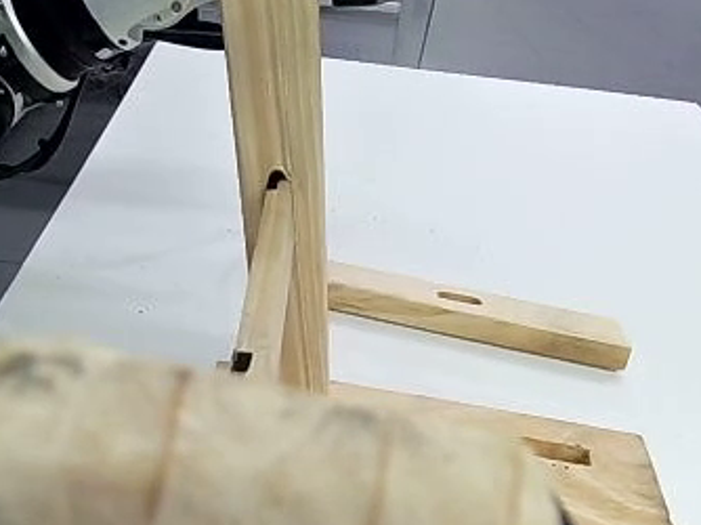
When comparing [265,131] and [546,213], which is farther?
[546,213]

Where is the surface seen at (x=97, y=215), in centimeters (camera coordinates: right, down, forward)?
(-19.5, -3.7, 48.8)

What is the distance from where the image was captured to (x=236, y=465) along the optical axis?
0.060 metres

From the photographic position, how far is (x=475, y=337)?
41.6 centimetres

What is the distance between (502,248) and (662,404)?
0.567 ft

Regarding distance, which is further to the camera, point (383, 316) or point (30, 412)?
point (383, 316)

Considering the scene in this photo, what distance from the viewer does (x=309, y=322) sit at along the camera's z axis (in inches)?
11.11

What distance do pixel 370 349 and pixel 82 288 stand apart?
7.67 inches

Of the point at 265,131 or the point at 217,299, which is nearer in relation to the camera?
the point at 265,131

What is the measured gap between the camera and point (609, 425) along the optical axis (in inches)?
14.79

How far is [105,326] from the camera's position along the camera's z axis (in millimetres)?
385

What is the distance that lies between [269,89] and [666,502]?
11.19 inches

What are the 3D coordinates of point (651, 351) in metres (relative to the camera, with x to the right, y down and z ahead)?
(0.196, 0.060, 0.437)

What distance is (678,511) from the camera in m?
0.331

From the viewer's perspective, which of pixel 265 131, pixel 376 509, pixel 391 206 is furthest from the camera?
pixel 391 206

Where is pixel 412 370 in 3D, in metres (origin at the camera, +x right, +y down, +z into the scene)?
(0.038, 0.066, 0.388)

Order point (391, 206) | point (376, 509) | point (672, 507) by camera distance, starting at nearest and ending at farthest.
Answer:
point (376, 509)
point (672, 507)
point (391, 206)

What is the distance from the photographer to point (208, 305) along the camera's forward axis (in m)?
0.415

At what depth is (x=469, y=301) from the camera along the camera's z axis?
42.6 centimetres

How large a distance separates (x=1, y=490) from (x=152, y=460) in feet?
0.049

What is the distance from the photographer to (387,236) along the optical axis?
0.518m
